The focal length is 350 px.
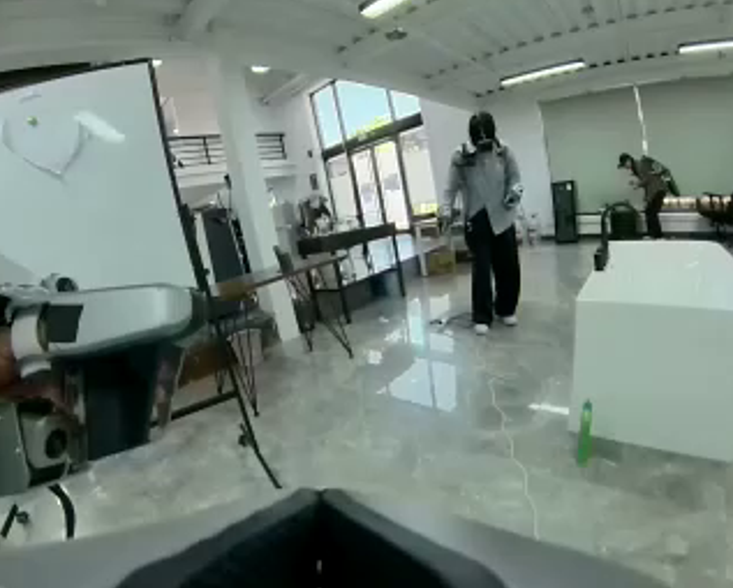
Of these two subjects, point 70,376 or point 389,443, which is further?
point 389,443

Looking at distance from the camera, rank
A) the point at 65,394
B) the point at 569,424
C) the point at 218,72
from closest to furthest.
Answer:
1. the point at 65,394
2. the point at 569,424
3. the point at 218,72

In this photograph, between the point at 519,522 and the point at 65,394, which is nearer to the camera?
the point at 65,394

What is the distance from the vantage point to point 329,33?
3.340 metres

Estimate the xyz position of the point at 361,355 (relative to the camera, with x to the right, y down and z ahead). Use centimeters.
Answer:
(-3.0, 44.8, 252.1)

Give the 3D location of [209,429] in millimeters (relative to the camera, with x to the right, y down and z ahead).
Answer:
(-874, 761, 1738)

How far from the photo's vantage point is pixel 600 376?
3.893 feet

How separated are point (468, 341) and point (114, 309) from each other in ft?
8.082

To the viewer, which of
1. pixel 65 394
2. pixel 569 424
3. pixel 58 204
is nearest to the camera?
pixel 65 394

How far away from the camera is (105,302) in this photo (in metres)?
0.143

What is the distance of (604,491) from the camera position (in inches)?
37.90

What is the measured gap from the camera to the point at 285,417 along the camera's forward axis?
178.2 centimetres

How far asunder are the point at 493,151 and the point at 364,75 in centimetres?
275.6

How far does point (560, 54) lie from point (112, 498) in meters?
6.925

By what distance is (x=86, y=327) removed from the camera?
139 mm

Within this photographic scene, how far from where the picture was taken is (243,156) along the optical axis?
2787 mm

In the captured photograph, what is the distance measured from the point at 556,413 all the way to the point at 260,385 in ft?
5.838

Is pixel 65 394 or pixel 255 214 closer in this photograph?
pixel 65 394

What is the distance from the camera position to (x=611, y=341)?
113.5 cm

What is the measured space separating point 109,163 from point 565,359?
238.6 centimetres

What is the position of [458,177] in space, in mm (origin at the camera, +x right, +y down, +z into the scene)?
(676, -845, 2474)

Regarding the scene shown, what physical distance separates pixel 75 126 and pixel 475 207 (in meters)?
2.349

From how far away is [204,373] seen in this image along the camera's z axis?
8.036ft
